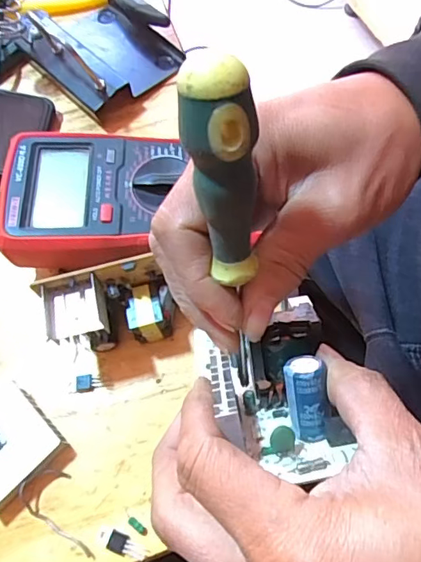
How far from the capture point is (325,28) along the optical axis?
1.200 metres

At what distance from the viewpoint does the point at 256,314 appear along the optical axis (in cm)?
20.0

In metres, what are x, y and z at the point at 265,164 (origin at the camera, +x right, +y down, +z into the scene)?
(0.021, -0.044, 0.181)

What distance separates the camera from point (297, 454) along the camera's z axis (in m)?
0.208

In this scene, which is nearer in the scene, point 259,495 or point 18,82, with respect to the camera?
point 259,495

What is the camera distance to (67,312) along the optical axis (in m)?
0.292

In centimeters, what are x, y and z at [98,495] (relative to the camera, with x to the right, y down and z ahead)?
(-6.5, 12.6, 30.2)

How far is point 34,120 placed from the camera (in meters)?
0.388

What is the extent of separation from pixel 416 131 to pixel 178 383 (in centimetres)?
20.8

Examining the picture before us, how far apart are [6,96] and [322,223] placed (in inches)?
12.39

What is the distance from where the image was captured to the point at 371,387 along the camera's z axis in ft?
0.627

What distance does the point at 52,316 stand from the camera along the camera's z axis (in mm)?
291

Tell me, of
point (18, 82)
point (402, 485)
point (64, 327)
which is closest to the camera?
point (402, 485)

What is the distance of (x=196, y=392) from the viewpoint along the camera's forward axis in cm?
21.0

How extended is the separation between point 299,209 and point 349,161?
0.085 ft

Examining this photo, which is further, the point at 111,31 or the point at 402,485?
the point at 111,31

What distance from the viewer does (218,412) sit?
0.197 metres

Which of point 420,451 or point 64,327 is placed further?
point 64,327

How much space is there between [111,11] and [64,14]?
4.3cm

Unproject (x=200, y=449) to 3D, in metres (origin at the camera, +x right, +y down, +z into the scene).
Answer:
(-0.003, 0.060, 0.181)

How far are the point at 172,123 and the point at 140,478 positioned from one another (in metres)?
0.266

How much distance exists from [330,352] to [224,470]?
2.97 inches

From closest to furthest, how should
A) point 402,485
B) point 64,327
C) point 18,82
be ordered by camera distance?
point 402,485 < point 64,327 < point 18,82
